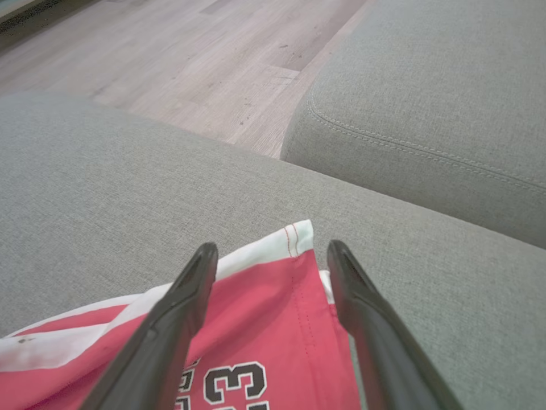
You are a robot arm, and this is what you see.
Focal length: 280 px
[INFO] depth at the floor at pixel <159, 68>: 118.1 cm.
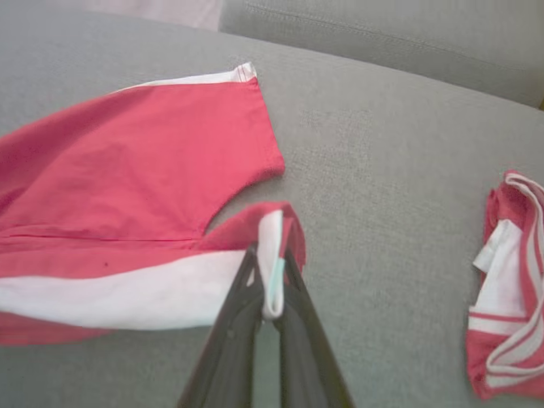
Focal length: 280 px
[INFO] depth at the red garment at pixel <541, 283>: 18.6 cm.
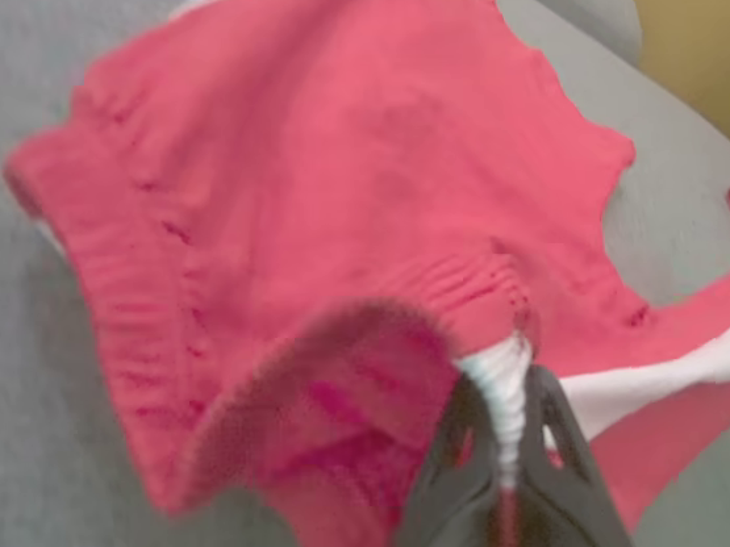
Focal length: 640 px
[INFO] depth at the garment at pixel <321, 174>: 22.6 cm.
